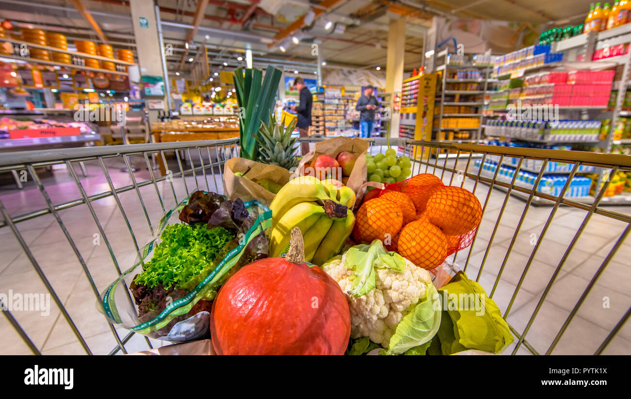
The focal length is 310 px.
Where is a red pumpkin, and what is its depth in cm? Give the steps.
Pixel: (281, 309)
Edges: (211, 314), (347, 304)
Apparent size = √((347 − 211)² + (314 − 304)²) = 136 px
Physical size ≈ 17.3 cm
Depth = focal length × physical size / apparent size = 310 × 17.3 / 136 = 39.4 cm
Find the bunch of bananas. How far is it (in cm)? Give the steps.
Pixel: (311, 217)
Edges: (268, 230), (352, 208)
Apparent size = √((352 − 268)² + (230 − 208)²) = 87 px
Physical size ≈ 15.5 cm
Depth = focal length × physical size / apparent size = 310 × 15.5 / 87 = 55.2 cm
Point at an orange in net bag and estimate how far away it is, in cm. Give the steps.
Pixel: (437, 211)
Edges: (372, 189), (475, 228)
Apparent size = √((475 − 372)² + (228 − 189)²) = 110 px
Physical size ≈ 21.1 cm
Depth = focal length × physical size / apparent size = 310 × 21.1 / 110 = 59.5 cm
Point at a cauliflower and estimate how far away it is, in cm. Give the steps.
Pixel: (380, 298)
Edges: (346, 298), (426, 295)
Apparent size = √((426 − 346)² + (298 − 295)²) = 80 px
Physical size ≈ 12.5 cm
Depth = focal length × physical size / apparent size = 310 × 12.5 / 80 = 48.4 cm
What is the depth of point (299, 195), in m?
0.56
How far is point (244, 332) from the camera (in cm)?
37.9
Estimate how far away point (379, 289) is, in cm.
49.1
